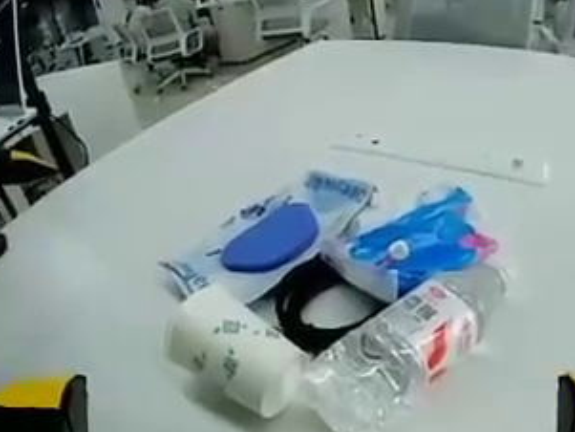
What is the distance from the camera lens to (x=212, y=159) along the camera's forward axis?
631 millimetres

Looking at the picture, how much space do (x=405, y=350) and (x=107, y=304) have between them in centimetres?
31.7

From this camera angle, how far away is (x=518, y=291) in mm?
303

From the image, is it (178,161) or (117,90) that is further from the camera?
(117,90)

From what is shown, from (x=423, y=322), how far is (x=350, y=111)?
50.0cm

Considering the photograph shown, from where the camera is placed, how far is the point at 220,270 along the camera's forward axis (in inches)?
15.63

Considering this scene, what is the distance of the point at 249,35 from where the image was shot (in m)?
4.05

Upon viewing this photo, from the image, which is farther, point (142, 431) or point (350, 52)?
point (350, 52)

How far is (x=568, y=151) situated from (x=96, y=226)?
0.67 m

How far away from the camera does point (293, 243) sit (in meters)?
0.40

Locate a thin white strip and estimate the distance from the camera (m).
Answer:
[442,159], 0.498 m

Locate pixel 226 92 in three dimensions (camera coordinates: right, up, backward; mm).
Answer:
(-147, 291, -925)

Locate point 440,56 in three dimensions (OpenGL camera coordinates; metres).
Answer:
(0.366, 0.385, -0.874)

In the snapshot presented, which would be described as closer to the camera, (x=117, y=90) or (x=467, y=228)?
(x=467, y=228)

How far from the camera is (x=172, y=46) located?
396.2cm

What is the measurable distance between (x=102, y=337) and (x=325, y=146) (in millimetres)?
403

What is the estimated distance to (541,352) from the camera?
25.1 centimetres

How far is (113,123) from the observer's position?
2192 mm
